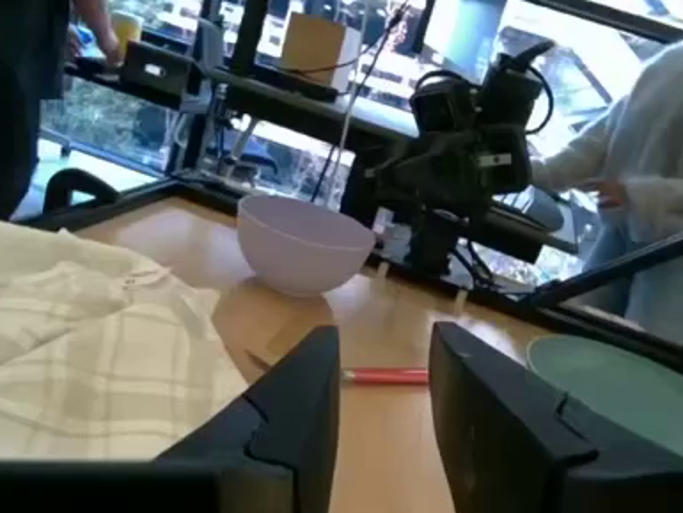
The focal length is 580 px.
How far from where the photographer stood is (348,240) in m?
0.67

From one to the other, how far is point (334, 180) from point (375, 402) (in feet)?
2.36

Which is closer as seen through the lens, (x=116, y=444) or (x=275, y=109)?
(x=116, y=444)

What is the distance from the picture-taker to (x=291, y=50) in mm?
1318

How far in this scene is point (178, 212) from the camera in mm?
741

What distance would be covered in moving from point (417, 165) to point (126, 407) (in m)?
0.35

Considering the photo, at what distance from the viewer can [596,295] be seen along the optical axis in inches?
31.82

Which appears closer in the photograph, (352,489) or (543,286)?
(352,489)

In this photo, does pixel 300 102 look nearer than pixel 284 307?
No

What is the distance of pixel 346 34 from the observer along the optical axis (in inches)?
51.63

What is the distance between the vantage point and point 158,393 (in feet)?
1.08

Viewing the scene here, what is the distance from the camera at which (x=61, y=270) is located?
1.411 feet

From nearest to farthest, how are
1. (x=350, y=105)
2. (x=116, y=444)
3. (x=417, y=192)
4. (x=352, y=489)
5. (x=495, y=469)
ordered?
(x=495, y=469)
(x=116, y=444)
(x=352, y=489)
(x=417, y=192)
(x=350, y=105)

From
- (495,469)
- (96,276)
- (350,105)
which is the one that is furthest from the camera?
(350,105)

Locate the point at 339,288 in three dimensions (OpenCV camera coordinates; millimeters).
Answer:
(-3, 37, 663)

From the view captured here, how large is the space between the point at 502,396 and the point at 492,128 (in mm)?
524

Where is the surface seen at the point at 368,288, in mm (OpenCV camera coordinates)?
(31, 38, 691)

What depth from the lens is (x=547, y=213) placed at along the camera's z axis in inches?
42.84

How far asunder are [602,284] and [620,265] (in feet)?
0.10

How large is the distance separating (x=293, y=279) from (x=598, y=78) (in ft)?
10.28

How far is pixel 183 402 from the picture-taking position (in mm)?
334

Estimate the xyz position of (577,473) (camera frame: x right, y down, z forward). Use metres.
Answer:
(0.024, 0.022, 0.059)

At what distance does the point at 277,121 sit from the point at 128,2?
8.282 feet
